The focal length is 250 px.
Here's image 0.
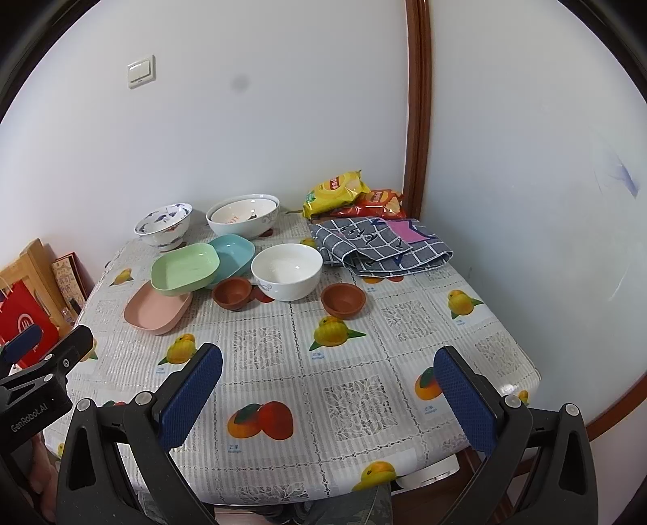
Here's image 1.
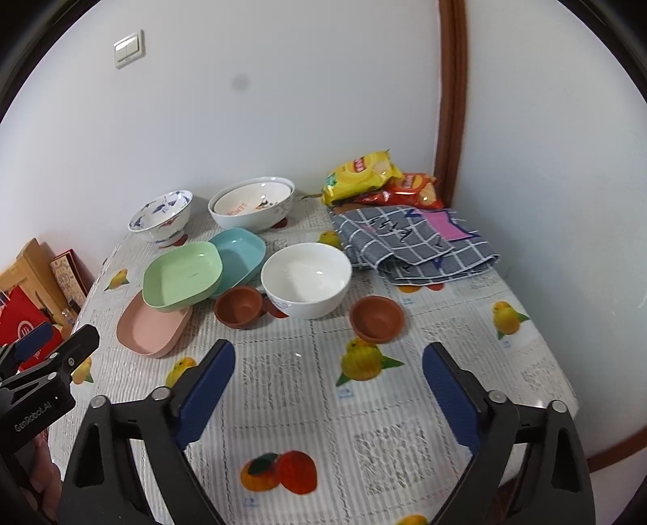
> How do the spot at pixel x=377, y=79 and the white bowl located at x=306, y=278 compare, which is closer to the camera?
white bowl located at x=306, y=278
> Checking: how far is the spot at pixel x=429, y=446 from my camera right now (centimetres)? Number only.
21.0
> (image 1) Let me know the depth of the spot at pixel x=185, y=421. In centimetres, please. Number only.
6.1
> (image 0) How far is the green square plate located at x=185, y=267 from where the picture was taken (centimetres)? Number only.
45.3
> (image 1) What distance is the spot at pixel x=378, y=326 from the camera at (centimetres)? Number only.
32.4
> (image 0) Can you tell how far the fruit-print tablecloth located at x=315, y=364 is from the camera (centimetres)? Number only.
32.8
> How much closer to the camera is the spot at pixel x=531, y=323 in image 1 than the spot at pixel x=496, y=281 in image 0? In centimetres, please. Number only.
19.9
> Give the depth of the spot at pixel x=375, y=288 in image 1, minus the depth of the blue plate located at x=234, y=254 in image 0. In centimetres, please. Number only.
-14.0
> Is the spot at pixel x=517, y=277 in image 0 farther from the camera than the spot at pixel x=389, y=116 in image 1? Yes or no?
No
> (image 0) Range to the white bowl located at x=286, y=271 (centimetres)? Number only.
46.3
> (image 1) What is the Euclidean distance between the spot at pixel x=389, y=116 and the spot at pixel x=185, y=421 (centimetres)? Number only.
69.7
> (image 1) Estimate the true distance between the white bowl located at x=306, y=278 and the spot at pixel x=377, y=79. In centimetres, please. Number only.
52.3
